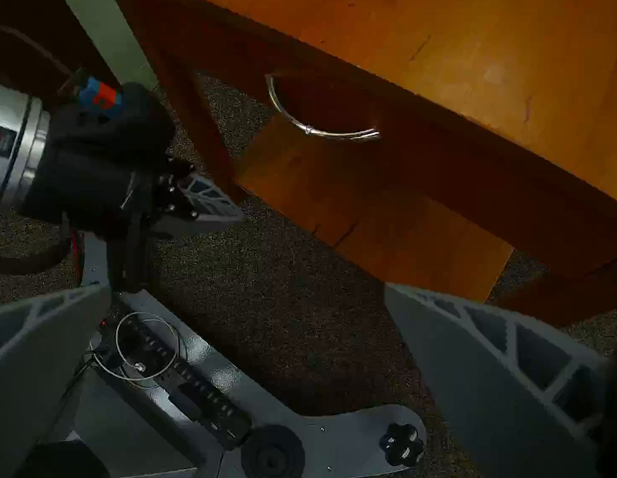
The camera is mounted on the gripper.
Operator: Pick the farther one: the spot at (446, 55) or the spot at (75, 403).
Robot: spot at (75, 403)
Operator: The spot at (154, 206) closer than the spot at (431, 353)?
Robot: No.
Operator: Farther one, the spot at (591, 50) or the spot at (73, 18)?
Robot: spot at (73, 18)
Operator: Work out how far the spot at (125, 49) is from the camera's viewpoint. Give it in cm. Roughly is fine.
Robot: 84
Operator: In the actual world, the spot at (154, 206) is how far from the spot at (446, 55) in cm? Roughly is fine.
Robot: 21
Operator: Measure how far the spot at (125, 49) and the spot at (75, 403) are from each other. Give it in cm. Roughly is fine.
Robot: 74
